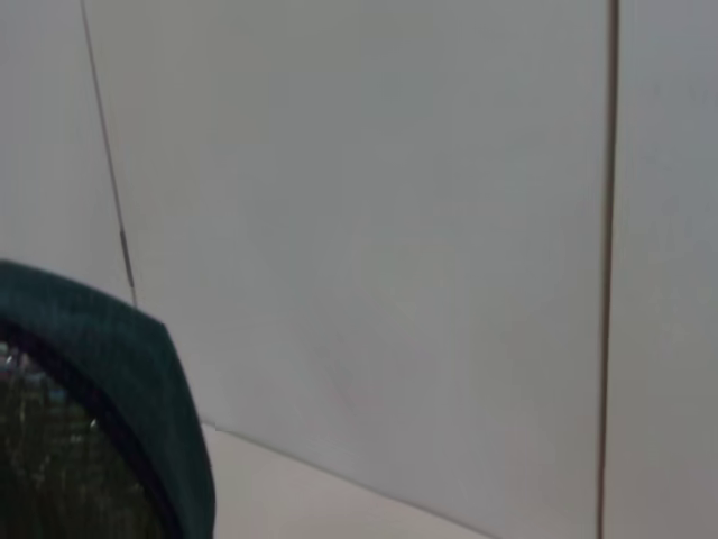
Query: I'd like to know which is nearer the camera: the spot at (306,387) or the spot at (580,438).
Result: spot at (580,438)
